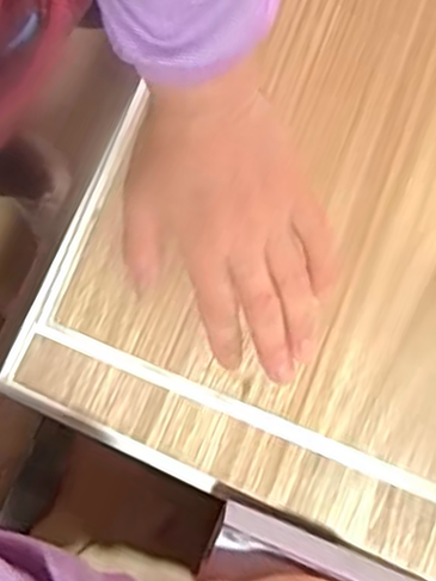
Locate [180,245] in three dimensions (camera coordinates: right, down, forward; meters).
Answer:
(-0.019, -0.025, 0.411)

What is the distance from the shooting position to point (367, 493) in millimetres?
460

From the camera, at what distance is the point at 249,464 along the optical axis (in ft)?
1.51

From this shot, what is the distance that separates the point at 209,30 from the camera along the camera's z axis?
327 mm

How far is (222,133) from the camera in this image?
39.9 cm

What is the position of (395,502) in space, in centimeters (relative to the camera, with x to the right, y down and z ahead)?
(9.8, 11.2, 45.9)

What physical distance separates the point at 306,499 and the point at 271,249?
0.14 metres

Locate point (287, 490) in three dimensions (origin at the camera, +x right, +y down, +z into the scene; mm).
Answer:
(39, 105, 462)

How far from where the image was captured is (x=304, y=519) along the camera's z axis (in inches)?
18.09

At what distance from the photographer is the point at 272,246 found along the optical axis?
41.0 cm

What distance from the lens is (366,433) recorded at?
1.446ft

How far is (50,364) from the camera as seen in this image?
1.545 ft

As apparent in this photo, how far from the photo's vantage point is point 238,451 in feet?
1.52
